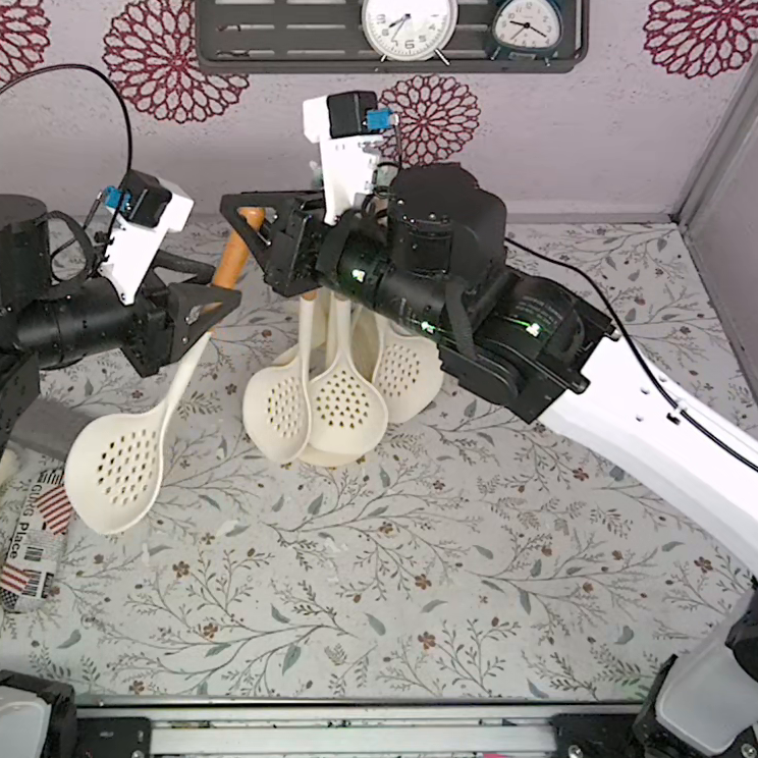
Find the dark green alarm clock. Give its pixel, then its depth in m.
(529, 22), 0.915 m
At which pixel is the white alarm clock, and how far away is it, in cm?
(411, 6), 88.7 cm
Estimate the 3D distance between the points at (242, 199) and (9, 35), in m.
0.62
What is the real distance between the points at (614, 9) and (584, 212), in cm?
36.6
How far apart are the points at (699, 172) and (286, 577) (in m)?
0.90
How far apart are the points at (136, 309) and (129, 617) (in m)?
0.46
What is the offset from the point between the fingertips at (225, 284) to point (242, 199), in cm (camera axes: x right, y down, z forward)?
1.9, -6.5, -7.0
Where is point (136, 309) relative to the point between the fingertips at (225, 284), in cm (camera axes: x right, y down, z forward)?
-5.9, 1.9, -8.6
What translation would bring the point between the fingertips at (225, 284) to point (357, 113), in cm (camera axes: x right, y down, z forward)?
10.1, -11.6, -13.0
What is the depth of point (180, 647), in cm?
82.7
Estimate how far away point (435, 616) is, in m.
0.85
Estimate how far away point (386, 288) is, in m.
0.51
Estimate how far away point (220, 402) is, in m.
1.03
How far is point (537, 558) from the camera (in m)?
0.89
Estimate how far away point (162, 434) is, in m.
0.69
